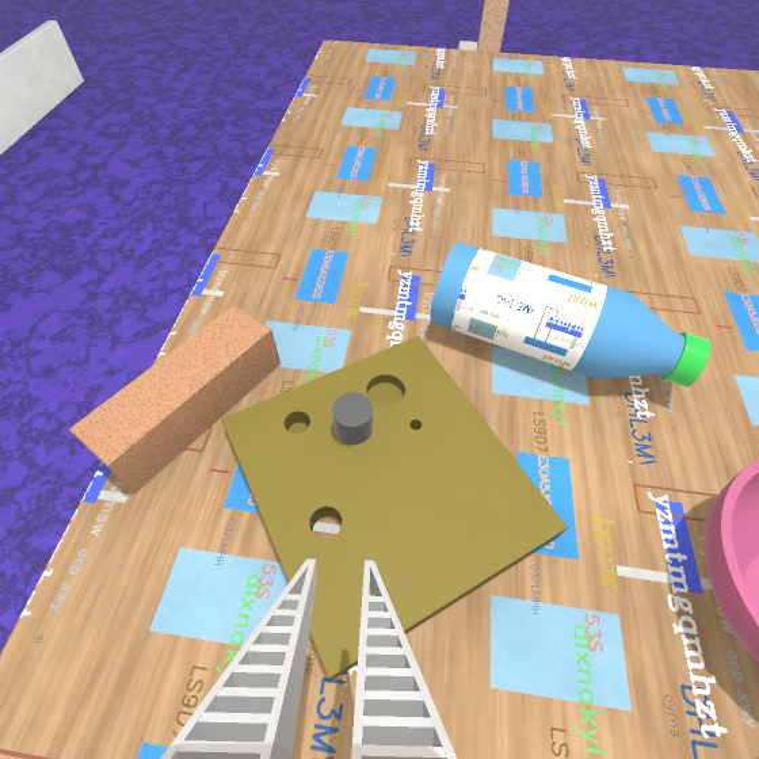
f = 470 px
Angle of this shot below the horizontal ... 55°
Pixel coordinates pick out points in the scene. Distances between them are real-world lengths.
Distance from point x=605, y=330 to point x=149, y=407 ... 10.0 inches
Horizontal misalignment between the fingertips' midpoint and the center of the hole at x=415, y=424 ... 4.3 inches
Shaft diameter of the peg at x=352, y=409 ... 0.8 inches
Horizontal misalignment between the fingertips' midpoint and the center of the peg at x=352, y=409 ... 4.0 inches
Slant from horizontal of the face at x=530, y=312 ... 49°
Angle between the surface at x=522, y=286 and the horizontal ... 21°
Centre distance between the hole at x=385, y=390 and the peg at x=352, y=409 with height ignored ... 1.2 inches
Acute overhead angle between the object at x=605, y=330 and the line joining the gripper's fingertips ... 24°
